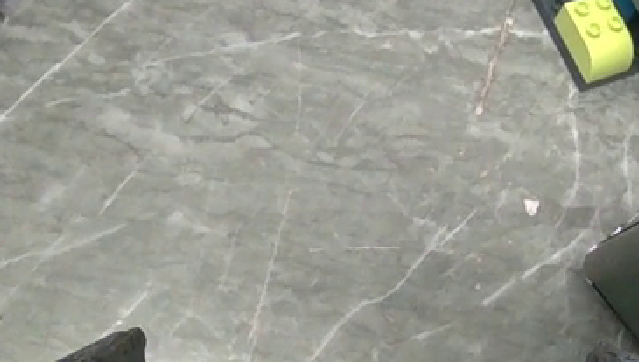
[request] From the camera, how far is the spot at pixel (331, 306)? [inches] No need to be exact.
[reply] 16in
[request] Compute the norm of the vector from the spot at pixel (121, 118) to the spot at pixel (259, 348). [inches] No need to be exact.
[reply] 6in
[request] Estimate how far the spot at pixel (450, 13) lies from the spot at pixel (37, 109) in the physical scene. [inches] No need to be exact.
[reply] 10in
